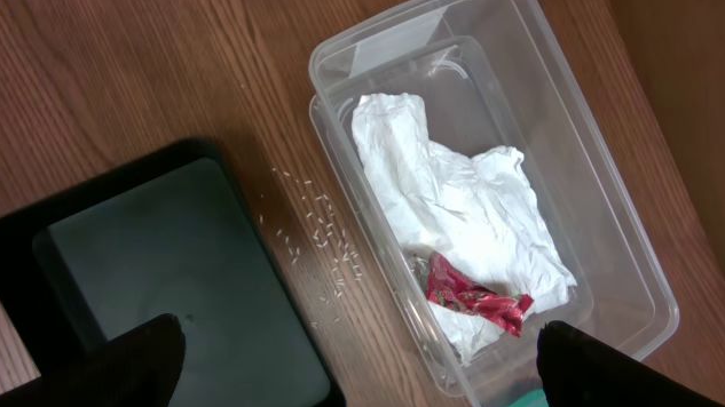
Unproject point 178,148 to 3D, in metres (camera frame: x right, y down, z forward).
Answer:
(-0.162, -0.049, 0.327)

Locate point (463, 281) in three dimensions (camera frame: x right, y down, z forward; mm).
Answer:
(95, 74, 349)

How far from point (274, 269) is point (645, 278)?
0.315 metres

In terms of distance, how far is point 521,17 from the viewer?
0.997ft

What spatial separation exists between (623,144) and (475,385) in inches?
12.17

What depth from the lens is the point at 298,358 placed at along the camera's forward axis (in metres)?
0.341

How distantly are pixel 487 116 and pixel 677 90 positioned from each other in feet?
0.699

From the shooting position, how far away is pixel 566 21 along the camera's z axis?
407 mm

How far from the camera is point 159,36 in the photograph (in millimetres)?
336

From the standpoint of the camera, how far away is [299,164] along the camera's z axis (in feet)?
1.153

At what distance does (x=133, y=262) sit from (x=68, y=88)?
162 millimetres

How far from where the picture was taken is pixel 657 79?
409mm

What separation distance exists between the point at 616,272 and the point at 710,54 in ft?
0.766

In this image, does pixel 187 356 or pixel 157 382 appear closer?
pixel 157 382

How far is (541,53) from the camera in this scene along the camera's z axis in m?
0.302

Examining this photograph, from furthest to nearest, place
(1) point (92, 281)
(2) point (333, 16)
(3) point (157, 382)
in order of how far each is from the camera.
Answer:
1. (2) point (333, 16)
2. (1) point (92, 281)
3. (3) point (157, 382)

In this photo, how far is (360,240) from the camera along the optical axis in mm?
358

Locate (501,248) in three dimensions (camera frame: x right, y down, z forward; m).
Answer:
(0.133, 0.043, 0.355)

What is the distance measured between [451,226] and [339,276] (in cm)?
11.5

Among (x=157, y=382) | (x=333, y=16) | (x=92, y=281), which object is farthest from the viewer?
(x=333, y=16)

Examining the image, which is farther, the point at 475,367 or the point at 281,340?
the point at 475,367

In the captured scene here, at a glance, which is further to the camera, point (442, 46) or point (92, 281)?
point (442, 46)

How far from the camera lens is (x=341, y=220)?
0.356 meters
